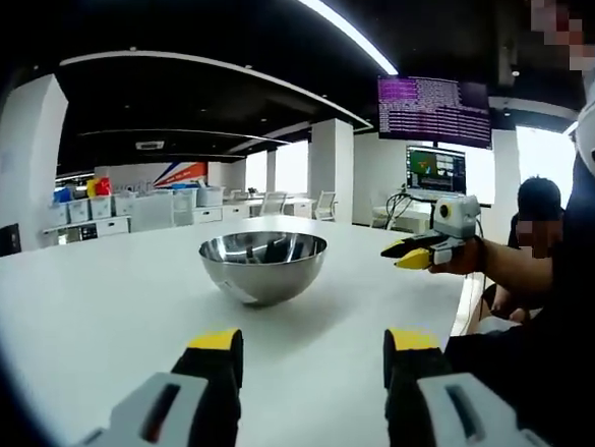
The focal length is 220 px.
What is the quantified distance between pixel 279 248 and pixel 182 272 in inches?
9.64

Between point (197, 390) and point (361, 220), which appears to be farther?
point (361, 220)

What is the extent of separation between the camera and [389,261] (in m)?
0.511

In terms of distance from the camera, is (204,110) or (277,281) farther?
(204,110)

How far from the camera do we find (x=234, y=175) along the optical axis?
258.72 inches

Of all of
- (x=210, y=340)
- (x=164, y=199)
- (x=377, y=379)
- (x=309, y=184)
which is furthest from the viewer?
(x=309, y=184)

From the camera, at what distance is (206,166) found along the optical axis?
672.6 centimetres

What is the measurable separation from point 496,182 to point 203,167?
26.923 feet

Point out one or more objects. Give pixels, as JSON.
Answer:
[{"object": "white tabletop", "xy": [95, 306]}, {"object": "stainless steel bowl", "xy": [263, 264]}]

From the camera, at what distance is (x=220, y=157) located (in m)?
6.474

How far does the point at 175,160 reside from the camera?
6.408 m

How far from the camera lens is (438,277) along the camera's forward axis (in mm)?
379

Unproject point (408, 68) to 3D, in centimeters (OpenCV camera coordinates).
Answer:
(158.2, -233.5, 226.0)

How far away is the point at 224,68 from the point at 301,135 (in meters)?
3.238

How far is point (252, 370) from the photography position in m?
0.178

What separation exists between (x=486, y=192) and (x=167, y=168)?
8.879m

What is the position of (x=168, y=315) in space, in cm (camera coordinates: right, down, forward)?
(-19.8, 13.4, 26.0)

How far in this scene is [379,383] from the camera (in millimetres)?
151
